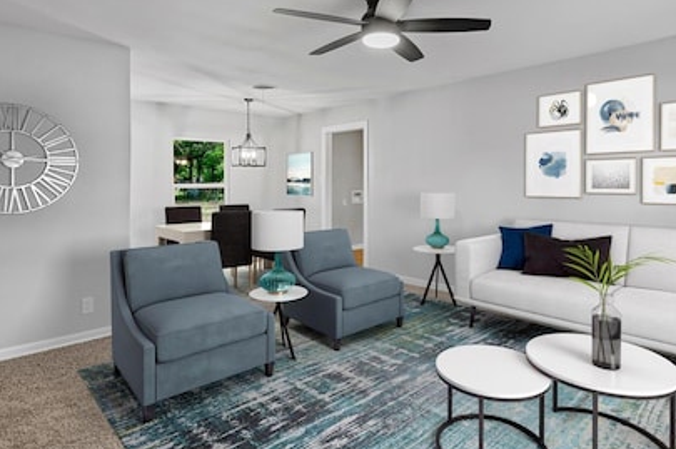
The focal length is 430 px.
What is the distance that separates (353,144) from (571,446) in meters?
6.21

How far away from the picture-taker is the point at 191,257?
3122 millimetres

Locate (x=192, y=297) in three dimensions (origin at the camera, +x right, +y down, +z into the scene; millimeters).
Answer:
(-947, 469, 3017)

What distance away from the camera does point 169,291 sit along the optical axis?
3.00 metres

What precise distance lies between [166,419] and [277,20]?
8.46 ft

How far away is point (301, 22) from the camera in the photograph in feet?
9.84

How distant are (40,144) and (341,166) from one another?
15.7ft

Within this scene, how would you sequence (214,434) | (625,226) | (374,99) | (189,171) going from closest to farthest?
(214,434) → (625,226) → (374,99) → (189,171)

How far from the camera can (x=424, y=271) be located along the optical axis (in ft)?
17.2

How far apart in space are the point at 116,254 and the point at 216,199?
429cm

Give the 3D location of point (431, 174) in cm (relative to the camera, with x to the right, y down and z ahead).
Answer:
(113, -61, 505)

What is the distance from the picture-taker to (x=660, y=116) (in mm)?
3242

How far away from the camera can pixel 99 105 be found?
361 centimetres

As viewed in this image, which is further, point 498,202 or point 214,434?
point 498,202

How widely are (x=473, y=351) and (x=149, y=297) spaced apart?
2006 mm

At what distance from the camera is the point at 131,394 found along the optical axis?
280 centimetres

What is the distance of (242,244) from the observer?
16.8 ft

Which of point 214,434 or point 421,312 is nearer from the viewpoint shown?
point 214,434

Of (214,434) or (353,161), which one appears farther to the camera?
(353,161)

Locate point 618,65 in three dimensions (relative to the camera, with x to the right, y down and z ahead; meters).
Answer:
(2.40, -1.36, 3.43)

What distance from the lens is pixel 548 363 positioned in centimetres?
205

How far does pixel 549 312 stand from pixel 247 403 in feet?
7.13

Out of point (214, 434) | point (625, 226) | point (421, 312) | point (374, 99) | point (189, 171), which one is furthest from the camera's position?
point (189, 171)
